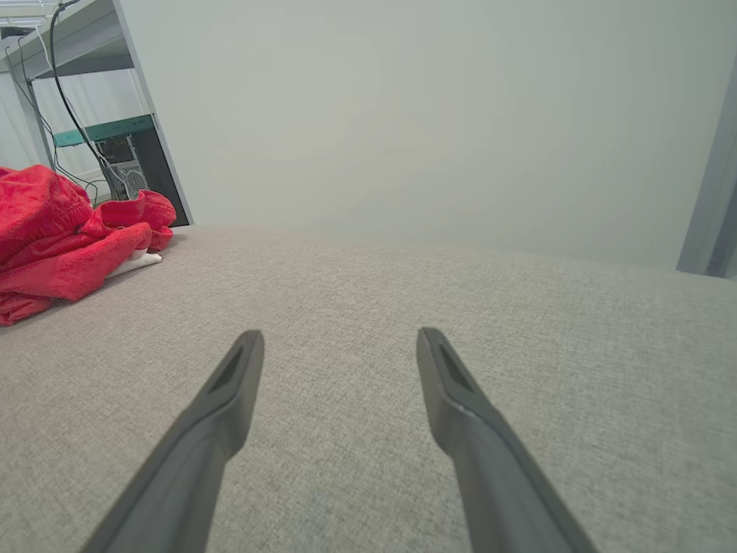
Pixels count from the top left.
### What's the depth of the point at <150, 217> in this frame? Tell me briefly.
0.37 meters from the camera.

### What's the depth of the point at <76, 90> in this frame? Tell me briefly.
1.52 meters from the camera.

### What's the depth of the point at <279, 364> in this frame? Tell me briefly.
0.19 meters from the camera.

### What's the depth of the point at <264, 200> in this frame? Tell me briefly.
0.77 meters from the camera.

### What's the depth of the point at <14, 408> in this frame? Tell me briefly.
0.18 meters from the camera.

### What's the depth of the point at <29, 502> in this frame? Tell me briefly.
0.13 meters from the camera.

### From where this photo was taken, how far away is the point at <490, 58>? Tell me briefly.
0.48 meters from the camera.

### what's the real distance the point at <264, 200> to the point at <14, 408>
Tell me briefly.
Looks like 0.64 meters.

